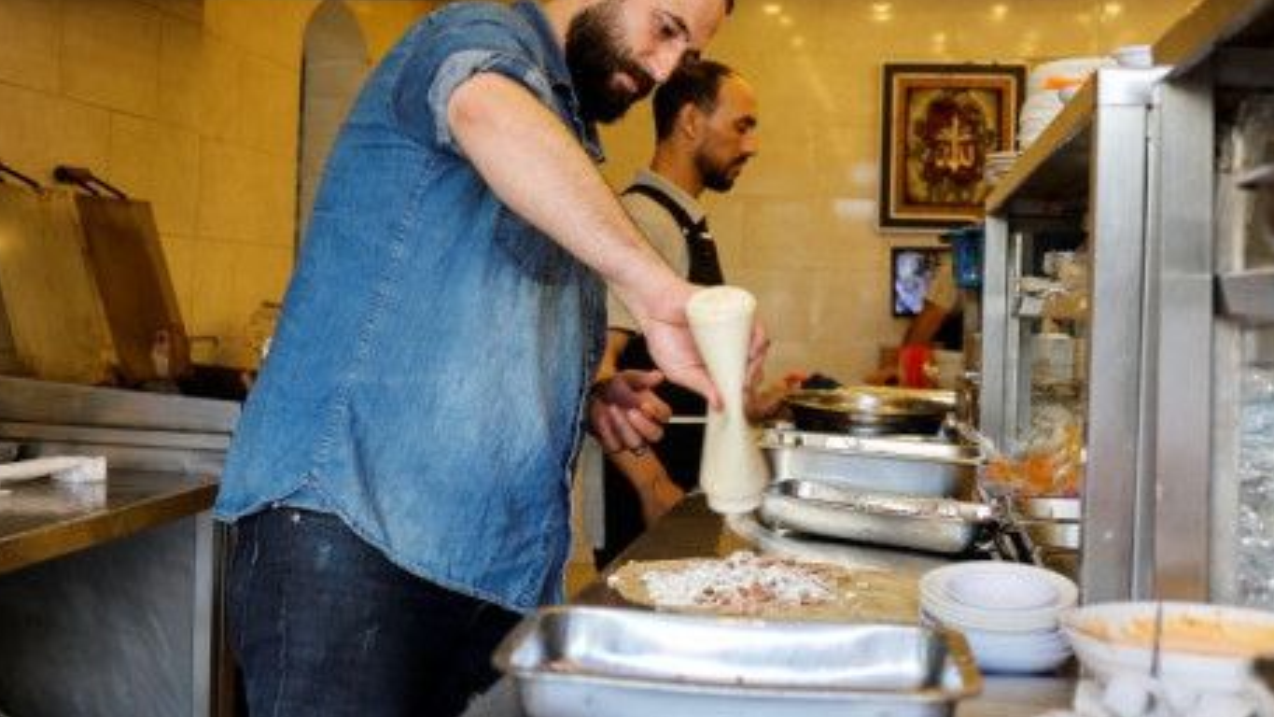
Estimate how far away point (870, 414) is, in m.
3.811
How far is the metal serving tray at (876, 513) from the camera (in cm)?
254.9
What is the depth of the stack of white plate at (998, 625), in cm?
171.5
